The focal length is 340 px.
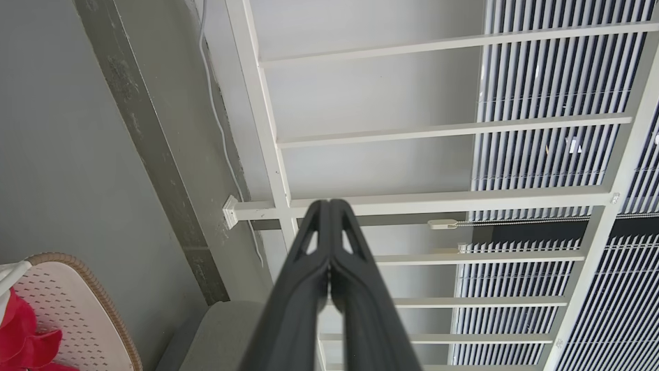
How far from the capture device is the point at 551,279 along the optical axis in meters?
1.031

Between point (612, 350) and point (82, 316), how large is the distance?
5.264ft

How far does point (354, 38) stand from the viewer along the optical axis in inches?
35.99

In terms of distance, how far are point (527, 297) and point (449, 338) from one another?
0.278 m

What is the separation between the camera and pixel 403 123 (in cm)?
103.2

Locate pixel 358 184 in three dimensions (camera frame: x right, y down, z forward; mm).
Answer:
(96, -5, 1162)

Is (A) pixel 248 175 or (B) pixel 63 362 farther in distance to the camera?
(A) pixel 248 175

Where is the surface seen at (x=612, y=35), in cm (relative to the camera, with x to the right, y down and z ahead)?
(59.1, -31.3, 71.6)

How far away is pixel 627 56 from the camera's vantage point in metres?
0.730

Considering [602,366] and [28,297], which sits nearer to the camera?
[28,297]

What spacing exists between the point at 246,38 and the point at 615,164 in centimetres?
87.8

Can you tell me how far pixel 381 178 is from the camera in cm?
114.5

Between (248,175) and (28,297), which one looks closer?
(28,297)

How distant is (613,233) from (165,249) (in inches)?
48.31

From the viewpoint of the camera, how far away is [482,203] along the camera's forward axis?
0.870 m

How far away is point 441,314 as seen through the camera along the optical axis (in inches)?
47.60

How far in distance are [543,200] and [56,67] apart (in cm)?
104.2

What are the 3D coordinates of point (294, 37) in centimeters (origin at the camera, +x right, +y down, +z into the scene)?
(-9.6, -39.9, 92.2)

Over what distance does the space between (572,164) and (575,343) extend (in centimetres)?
73.5

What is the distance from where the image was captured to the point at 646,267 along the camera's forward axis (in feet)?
3.366

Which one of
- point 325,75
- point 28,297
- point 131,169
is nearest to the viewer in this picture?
point 28,297

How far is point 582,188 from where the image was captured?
0.858m

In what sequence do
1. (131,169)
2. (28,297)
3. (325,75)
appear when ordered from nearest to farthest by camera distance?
(28,297), (131,169), (325,75)
